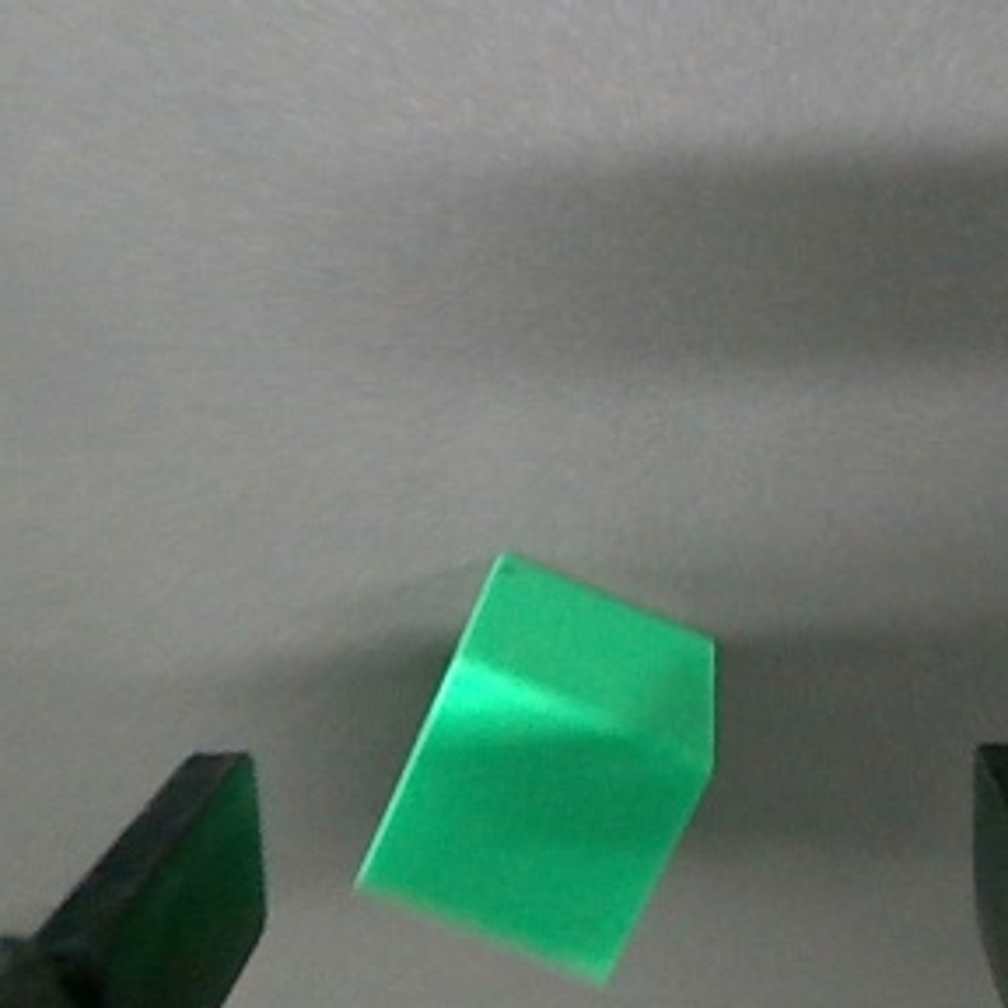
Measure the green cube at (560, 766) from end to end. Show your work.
Actual span ≈ 4.6 cm
Edges: (486, 937), (630, 606)
Span in pixels = √((630 - 486)² + (937 - 606)²) = 361 px
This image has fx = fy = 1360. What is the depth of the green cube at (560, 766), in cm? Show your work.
Distance from the camera = focal length · actual span / span in pixels = 1360 · 4.6 / 361 = 17.3 cm
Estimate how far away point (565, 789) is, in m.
0.17
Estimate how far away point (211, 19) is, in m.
0.18
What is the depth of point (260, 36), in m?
0.18
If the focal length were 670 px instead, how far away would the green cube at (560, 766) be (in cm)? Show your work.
Distance from the camera = focal length · actual span / span in pixels = 670 · 4.6 / 361 = 8.5 cm
